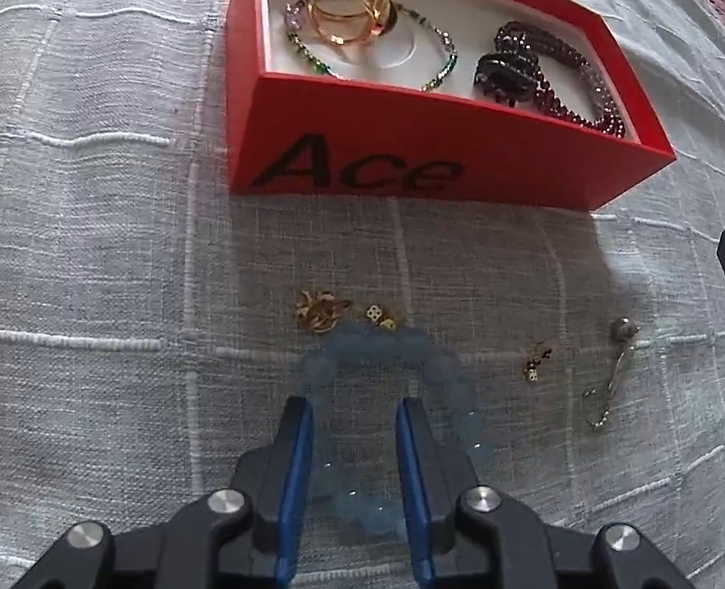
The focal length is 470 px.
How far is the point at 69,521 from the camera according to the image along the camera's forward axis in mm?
100

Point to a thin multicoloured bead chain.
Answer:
(442, 71)

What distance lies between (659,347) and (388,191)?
16.2 centimetres

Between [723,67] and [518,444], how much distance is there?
0.66 m

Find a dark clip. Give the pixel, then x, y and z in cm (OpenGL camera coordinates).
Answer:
[506, 75], at (5.0, 7.6, -14.4)

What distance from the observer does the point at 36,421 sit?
4.15 inches

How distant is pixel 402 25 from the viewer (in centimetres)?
14.9

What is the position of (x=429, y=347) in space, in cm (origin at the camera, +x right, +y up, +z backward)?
(2.2, -1.8, -15.6)

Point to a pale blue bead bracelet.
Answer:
[450,381]

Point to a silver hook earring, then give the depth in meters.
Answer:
(624,330), 0.193 meters

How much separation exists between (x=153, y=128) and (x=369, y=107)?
0.08m

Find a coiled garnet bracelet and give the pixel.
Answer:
(571, 79)

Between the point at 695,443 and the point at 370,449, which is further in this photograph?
the point at 695,443

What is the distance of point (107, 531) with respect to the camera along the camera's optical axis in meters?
0.07

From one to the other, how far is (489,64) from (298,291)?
10.4 cm

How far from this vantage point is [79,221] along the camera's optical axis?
0.413ft

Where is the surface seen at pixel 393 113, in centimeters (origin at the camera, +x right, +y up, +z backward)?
(0.8, 4.9, -11.9)

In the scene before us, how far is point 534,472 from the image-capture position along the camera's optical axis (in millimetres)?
158

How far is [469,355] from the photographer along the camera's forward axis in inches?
6.30

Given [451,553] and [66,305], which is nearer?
[451,553]

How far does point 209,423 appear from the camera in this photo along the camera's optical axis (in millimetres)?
124

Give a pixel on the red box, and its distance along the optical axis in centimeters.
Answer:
(435, 177), 15.9 centimeters

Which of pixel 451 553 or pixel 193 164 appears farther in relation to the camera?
pixel 193 164
